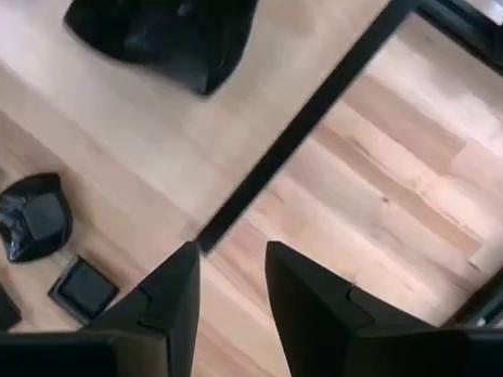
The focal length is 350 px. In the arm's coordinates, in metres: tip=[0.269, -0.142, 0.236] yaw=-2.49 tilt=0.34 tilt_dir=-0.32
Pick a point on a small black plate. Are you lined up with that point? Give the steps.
Small black plate: at (82, 291)
Spot straight below the gripper: (264, 193)
Offset right in the image ≈ -0.190 m
Offset up in the image ≈ -0.109 m
Image right, in the arm's axes = (cos(yaw), sin(yaw)) = (cos(-2.49), sin(-2.49)) = (-0.795, -0.606)
Image up, in the arm's axes = (-sin(yaw), cos(yaw)) = (0.606, -0.795)
Move = offset right × image right + offset up × image up = -0.190 × (-0.795, -0.606) + (-0.109) × (0.606, -0.795) = (0.085, 0.202) m
Goal = tip + move = (0.269, -0.142) + (0.085, 0.202) = (0.354, 0.060) m
Length of the move = √(0.085² + 0.202²) = 0.219 m
Lined up (within 0.02 m)? 0.219 ≥ 0.02, so no
